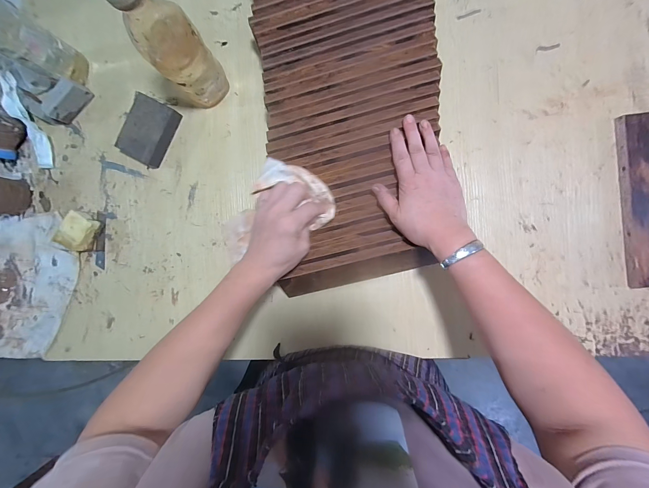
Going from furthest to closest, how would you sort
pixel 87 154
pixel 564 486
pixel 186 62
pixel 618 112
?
pixel 87 154 > pixel 618 112 > pixel 186 62 > pixel 564 486

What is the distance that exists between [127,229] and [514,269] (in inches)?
24.70

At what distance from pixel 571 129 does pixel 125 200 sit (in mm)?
717

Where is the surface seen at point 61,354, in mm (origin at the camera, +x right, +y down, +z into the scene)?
(-472, 199, 502)

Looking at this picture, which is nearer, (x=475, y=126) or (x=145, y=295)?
(x=475, y=126)

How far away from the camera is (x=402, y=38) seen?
38.3cm

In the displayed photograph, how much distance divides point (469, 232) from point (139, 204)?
0.51m

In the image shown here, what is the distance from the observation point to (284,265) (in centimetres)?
34.4

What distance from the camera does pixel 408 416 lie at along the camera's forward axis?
21.1 centimetres

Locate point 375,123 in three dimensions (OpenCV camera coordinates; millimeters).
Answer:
(70, -167, 388)

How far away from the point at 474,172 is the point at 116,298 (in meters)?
0.63

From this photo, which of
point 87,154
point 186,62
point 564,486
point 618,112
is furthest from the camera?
point 87,154

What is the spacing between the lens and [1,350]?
53.6 cm

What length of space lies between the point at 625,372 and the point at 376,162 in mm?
1752

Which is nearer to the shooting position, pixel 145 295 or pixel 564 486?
pixel 564 486

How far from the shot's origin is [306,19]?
1.265 feet

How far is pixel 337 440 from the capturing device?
0.684ft

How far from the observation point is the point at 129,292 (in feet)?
1.59

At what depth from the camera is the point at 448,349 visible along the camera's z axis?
440 millimetres

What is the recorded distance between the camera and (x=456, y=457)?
18.3 centimetres

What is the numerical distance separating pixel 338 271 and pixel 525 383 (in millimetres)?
242

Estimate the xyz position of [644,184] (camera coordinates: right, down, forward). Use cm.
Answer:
(45.7, -8.5, 39.9)

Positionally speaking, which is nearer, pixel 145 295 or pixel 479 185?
pixel 479 185
